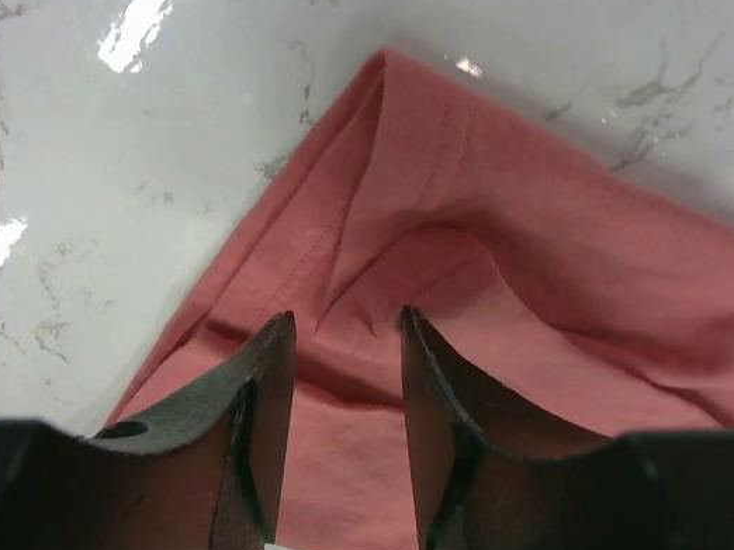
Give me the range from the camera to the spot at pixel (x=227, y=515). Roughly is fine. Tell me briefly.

Around 70 mm.

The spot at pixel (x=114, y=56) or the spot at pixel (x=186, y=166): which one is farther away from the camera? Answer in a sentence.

The spot at pixel (x=186, y=166) is further.

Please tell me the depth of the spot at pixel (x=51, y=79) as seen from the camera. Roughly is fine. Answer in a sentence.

That's 130 mm.

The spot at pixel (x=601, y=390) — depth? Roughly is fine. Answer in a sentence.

That's 195 mm.

